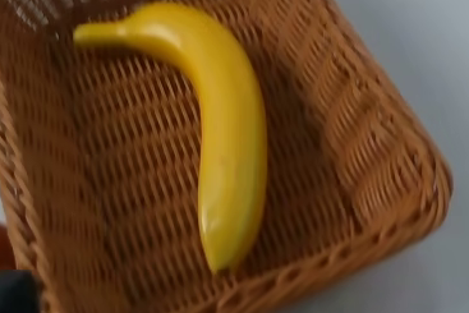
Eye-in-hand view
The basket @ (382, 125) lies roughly 28.9 centimeters from the fingertips.
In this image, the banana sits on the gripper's left.
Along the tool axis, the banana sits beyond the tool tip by 28.0 centimeters.
